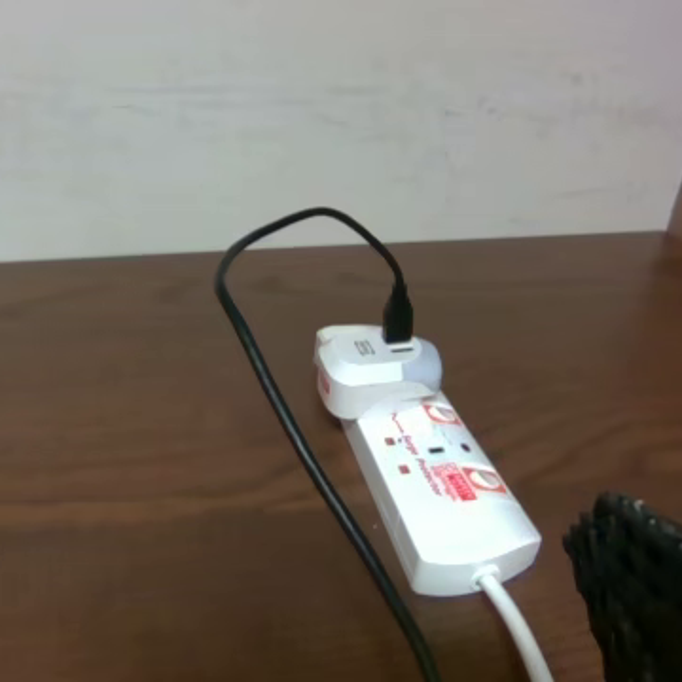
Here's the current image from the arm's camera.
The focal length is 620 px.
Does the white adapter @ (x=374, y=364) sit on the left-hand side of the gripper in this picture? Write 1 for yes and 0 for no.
0
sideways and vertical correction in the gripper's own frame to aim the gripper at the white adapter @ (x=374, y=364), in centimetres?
right: 6.7 centimetres and down: 9.5 centimetres
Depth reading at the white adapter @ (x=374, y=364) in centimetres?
36.6 centimetres
